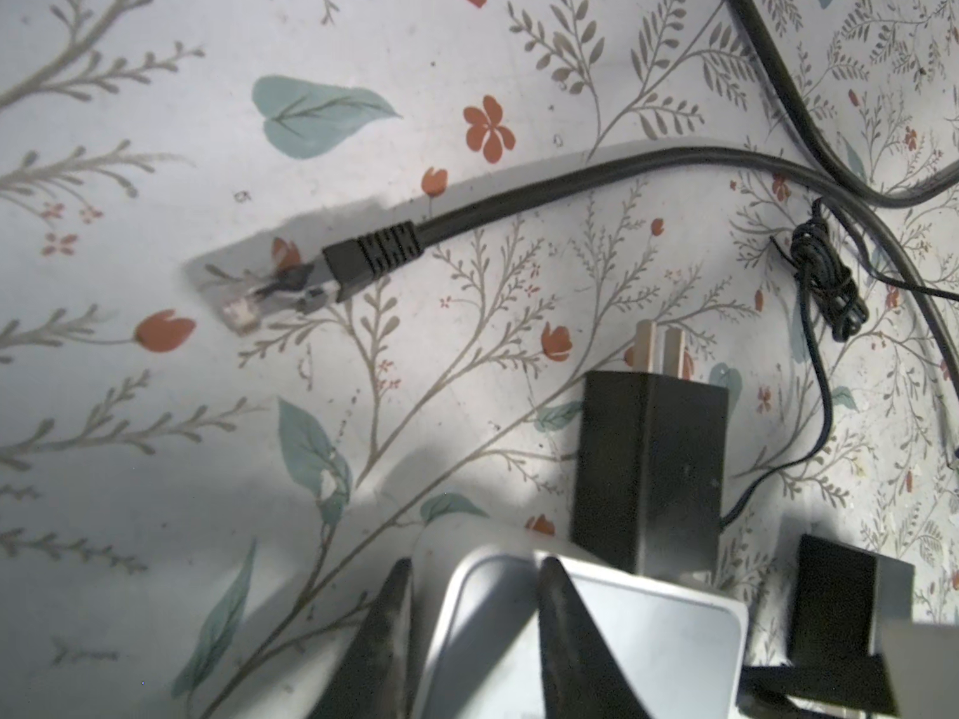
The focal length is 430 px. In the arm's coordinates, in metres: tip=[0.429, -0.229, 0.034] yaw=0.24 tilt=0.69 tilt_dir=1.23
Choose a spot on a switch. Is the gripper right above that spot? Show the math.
Switch: pixel (657, 645)
Going straight down, the gripper lands at: (472, 587)
Gap right in the image ≈ 0.052 m
Gap up in the image ≈ -0.023 m
Image right, in the arm's axes = (cos(yaw), sin(yaw)) = (cos(0.24), sin(0.24)) = (0.971, 0.238)
Image up, in the arm's axes = (-sin(yaw), cos(yaw)) = (-0.238, 0.971)
Move = gap right * image right + gap up * image up = 0.052 * (0.971, 0.238) + (-0.023) * (-0.238, 0.971) = (0.056, -0.010) m
Goal = tip + move = (0.429, -0.229) + (0.056, -0.010) = (0.485, -0.239) m
Length of the move = sqrt(0.056^2 + (-0.010)^2) = 0.057 m
Lined up (within 0.02 m)? 0.057 >= 0.02, so no
